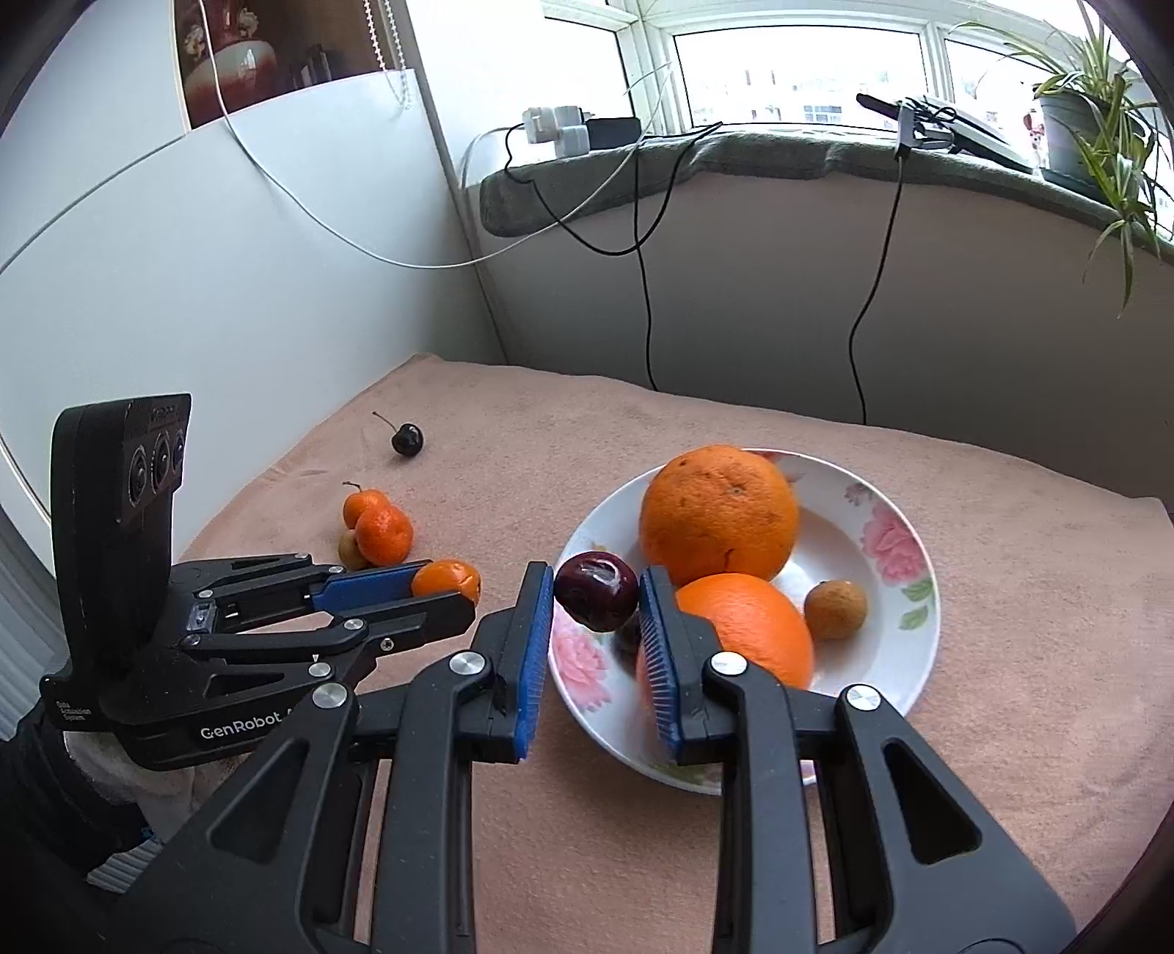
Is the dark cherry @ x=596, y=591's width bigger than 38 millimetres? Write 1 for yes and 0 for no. 0
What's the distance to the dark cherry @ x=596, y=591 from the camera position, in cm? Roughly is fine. about 12 centimetres
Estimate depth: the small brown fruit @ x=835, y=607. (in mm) about 165 millimetres
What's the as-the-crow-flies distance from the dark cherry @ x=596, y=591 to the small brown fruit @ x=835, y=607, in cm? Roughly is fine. about 12 centimetres
